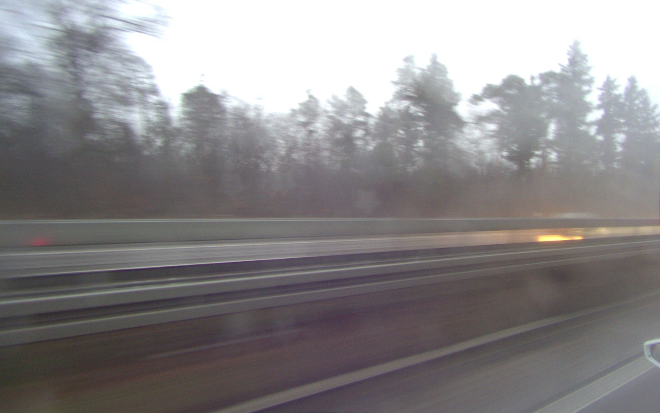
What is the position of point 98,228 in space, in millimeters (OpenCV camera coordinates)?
(-1897, 150, 2748)

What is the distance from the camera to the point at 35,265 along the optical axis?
261 cm

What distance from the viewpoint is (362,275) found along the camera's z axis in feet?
12.9

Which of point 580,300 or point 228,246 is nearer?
point 228,246

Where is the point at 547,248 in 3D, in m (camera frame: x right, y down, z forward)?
(3.81, 0.67, 5.99)

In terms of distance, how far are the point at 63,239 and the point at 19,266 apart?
314 millimetres

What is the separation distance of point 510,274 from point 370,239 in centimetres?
384

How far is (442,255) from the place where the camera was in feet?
15.3

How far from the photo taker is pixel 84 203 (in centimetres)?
277

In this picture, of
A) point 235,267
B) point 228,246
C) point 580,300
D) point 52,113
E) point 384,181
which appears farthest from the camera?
point 384,181

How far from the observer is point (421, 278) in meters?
4.41

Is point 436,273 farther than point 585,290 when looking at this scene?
No

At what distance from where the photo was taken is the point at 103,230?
2.76 meters

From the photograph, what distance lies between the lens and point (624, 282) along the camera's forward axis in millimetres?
5701

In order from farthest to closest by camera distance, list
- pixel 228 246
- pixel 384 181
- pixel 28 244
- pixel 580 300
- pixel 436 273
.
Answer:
pixel 384 181 → pixel 580 300 → pixel 436 273 → pixel 228 246 → pixel 28 244

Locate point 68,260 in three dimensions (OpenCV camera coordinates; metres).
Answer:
(-2.15, 0.40, 2.75)

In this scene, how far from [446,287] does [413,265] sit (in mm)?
1450

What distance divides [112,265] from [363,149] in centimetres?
3008

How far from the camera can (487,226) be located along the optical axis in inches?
212

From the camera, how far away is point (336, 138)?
32.3 m

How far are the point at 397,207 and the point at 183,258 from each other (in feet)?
112

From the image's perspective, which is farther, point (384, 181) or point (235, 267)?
point (384, 181)

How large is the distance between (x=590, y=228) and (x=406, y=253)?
5474mm
